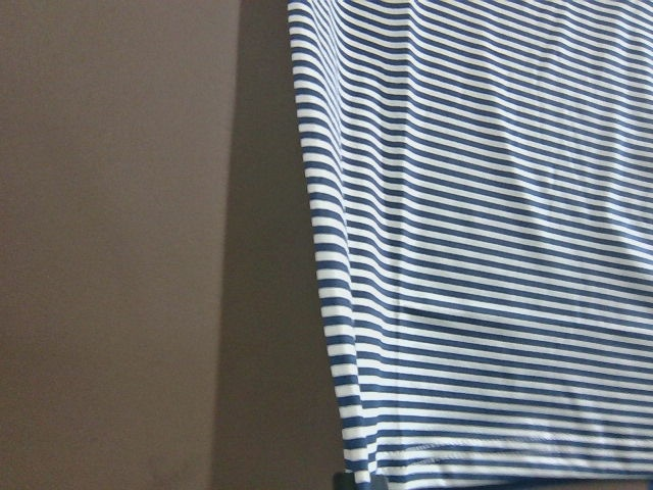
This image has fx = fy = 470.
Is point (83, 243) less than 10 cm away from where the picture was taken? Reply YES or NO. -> NO
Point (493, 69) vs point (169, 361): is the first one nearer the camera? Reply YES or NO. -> NO
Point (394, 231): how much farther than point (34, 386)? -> ~5.1 cm
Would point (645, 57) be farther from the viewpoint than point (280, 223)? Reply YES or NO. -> YES
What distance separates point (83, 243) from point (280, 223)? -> ~8.2 cm
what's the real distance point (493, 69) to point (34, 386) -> ~27.0 cm
